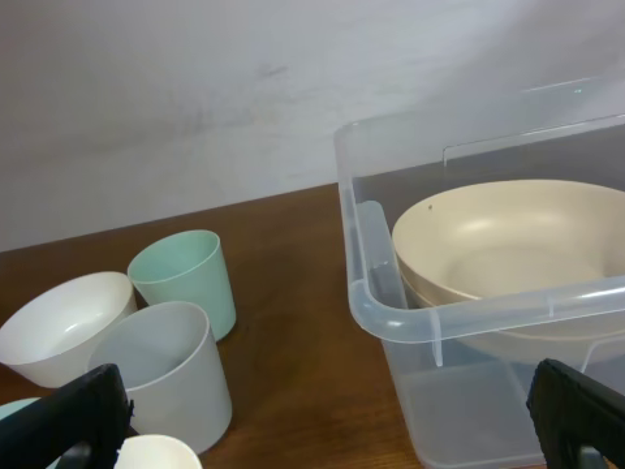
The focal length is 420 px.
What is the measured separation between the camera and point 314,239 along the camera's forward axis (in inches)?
19.45

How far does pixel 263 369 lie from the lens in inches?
13.26

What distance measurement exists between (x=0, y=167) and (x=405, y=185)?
0.562 metres

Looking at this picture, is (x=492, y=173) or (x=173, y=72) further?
(x=173, y=72)

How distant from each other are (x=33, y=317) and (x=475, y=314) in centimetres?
41.4

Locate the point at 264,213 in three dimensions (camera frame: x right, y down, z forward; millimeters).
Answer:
(-64, -29, 583)

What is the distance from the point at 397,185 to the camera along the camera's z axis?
398 millimetres

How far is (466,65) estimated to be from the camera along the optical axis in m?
0.552

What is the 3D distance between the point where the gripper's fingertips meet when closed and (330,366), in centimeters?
23.9

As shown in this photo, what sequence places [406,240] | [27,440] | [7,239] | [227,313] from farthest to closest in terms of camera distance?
[7,239] > [227,313] > [406,240] > [27,440]

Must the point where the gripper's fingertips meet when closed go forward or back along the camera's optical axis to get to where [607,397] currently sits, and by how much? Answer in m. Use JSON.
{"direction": "back", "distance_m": 0.024}

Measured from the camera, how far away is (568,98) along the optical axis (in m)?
0.359

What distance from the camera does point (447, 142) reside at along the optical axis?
37.8 cm

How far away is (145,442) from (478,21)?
0.572 meters

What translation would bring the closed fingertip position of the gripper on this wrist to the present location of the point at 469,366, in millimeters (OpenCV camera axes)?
(65, 24, 86)

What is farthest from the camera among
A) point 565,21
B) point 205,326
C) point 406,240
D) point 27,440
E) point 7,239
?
point 7,239

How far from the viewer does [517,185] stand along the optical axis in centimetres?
37.3

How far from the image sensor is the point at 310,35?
1.745 ft

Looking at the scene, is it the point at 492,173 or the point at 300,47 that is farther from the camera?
the point at 300,47

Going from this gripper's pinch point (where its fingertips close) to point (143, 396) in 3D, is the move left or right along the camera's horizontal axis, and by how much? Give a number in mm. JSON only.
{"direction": "left", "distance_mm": 95}

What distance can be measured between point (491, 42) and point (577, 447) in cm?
57.5

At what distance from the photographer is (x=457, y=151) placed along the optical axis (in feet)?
1.254

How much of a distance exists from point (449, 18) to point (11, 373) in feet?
2.028

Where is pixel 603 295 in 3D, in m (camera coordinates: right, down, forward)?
(0.107, 0.022, 0.149)

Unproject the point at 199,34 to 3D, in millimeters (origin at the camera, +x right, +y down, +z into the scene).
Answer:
(-139, -248, 530)

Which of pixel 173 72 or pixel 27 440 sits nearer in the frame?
pixel 27 440

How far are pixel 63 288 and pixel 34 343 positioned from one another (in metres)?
0.054
